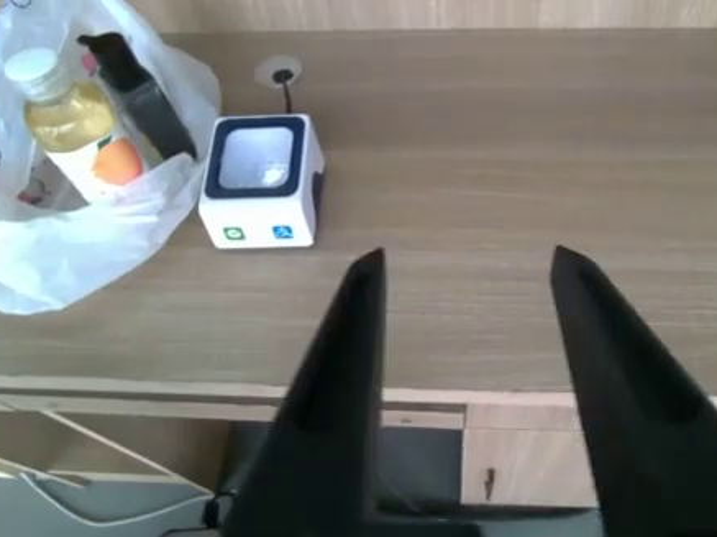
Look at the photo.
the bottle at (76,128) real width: 63 millimetres
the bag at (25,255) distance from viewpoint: 426 millimetres
